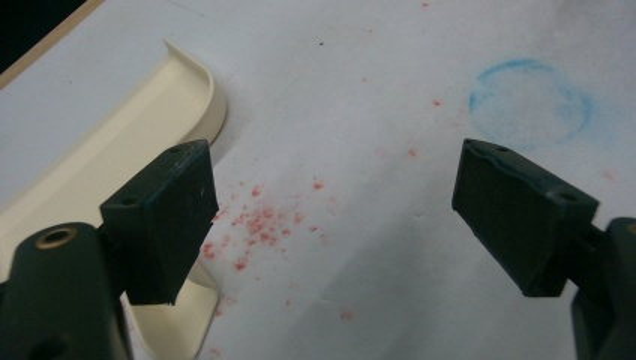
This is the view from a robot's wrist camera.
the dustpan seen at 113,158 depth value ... 210mm
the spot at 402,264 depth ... 127mm
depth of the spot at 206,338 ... 137mm
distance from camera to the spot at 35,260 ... 62mm
